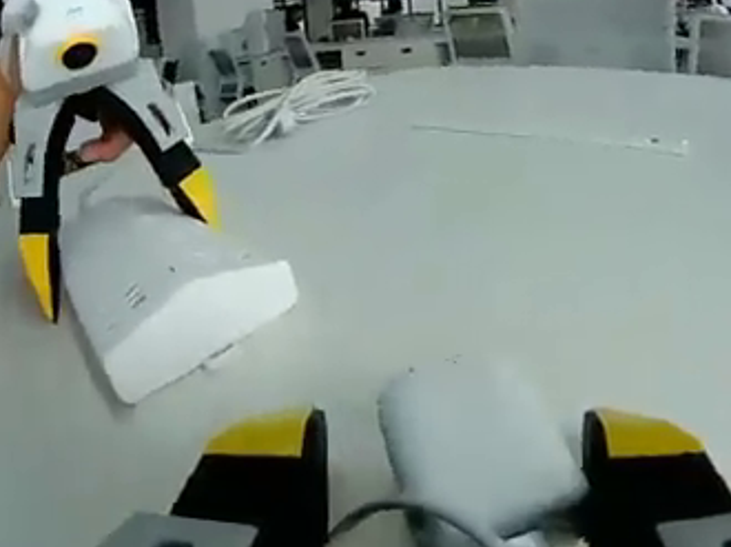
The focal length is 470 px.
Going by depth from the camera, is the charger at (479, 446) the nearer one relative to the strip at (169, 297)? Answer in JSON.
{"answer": true}
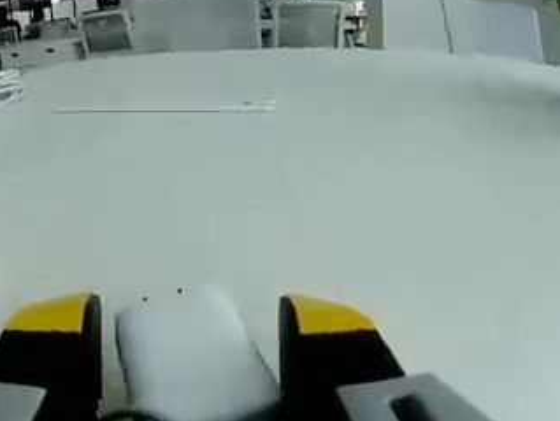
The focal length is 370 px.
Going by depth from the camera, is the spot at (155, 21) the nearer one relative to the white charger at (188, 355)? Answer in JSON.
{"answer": false}
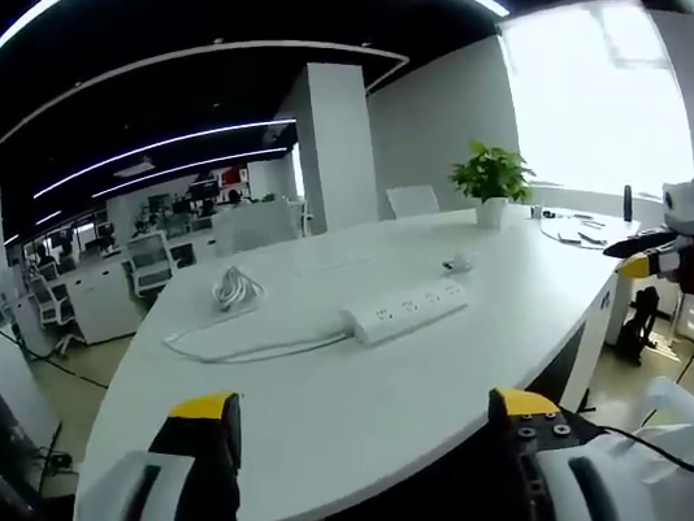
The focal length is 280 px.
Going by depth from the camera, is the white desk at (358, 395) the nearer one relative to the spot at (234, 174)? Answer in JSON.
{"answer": true}
